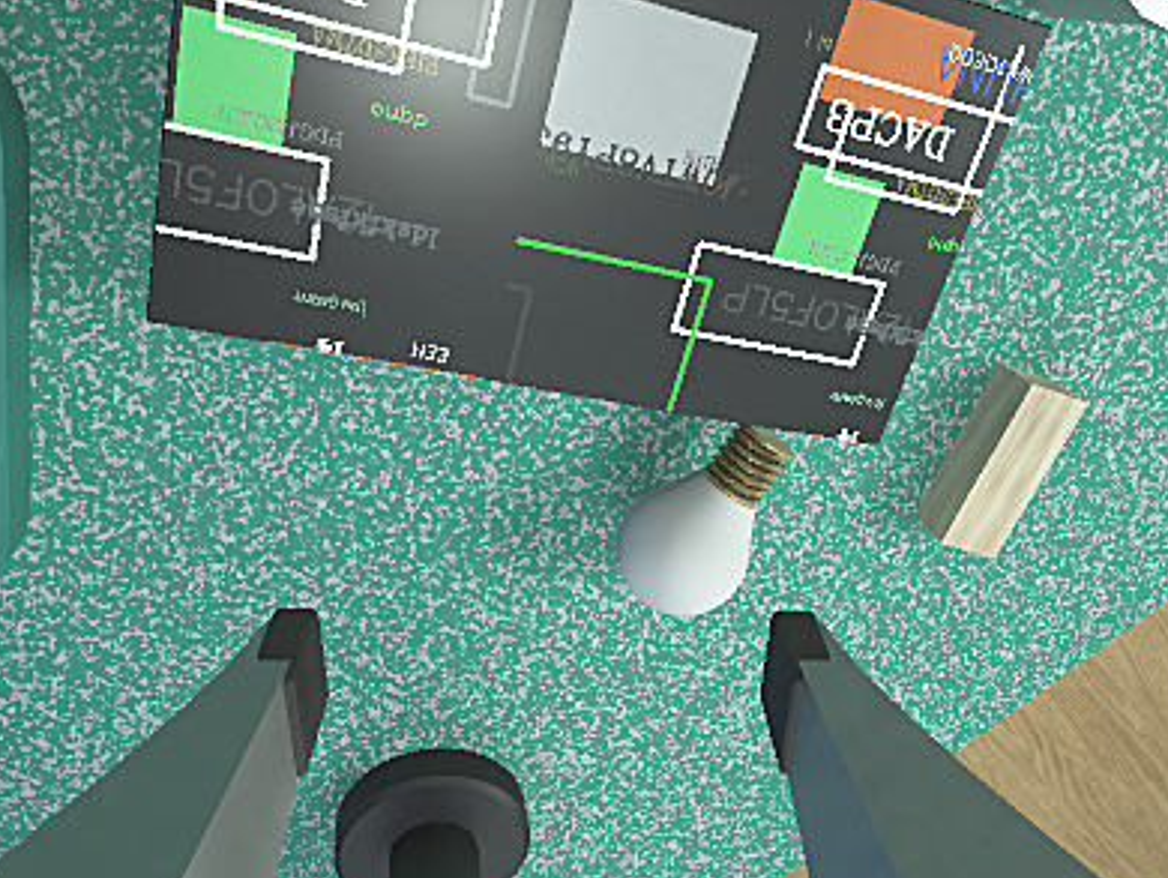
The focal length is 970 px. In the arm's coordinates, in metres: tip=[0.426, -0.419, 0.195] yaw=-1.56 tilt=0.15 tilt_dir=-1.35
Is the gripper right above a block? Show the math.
Block: at (998, 459)
Spot straight below the gripper: (463, 279)
Error right in the picture ≈ 0.220 m
Error up in the picture ≈ -0.091 m
Picture right, in the arm's axes = (cos(yaw), sin(yaw)) = (cos(-1.56), sin(-1.56)) = (0.011, -1.000)
Picture up, in the arm's axes = (-sin(yaw), cos(yaw)) = (1.000, 0.011)
Move = error right · picture right + error up · picture up = 0.220 · (0.011, -1.000) + (-0.091) · (1.000, 0.011) = (-0.089, -0.221) m
New position = tip + move = (0.426, -0.419) + (-0.089, -0.221) = (0.337, -0.640) m
Distance to move = √((-0.089)² + (-0.221)²) = 0.238 m
Lined up (within 0.02 m)? 0.238 ≥ 0.02, so no
